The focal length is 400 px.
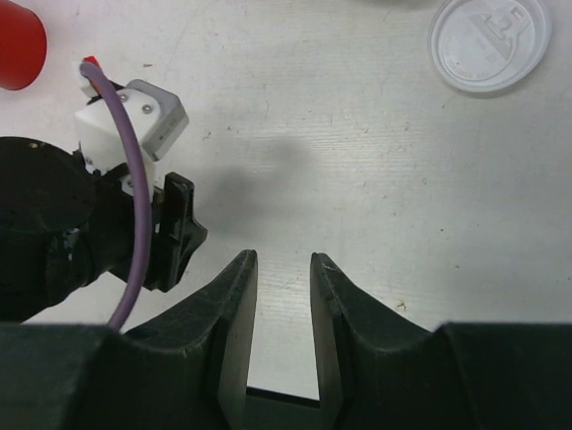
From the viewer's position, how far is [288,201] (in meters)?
0.403

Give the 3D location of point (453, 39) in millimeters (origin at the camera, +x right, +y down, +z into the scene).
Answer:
(147, -155, 345)

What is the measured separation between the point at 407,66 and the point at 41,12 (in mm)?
457

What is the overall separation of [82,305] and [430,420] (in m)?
0.537

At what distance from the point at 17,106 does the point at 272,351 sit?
1.476 feet

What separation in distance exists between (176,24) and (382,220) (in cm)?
30.7

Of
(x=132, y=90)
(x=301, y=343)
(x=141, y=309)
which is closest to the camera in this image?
(x=132, y=90)

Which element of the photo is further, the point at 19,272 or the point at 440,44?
the point at 440,44

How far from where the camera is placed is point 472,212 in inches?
13.69

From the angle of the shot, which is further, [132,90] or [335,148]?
[335,148]

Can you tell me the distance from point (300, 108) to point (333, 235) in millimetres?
130

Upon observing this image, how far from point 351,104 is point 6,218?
29.8 cm

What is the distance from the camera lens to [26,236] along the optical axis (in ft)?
0.551

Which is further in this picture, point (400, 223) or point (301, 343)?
point (301, 343)

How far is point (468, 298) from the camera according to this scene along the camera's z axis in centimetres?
35.2

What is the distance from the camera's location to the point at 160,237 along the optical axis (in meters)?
0.304

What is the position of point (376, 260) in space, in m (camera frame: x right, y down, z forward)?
(0.085, 0.043, 0.377)

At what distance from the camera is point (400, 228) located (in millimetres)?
368

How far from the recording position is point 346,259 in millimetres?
386

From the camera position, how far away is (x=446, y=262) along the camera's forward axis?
1.169 ft

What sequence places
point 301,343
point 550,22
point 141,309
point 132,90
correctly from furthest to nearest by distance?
point 141,309, point 301,343, point 550,22, point 132,90

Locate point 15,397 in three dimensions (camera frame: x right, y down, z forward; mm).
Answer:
(-20, 14, 30)

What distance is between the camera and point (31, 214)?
0.559 feet
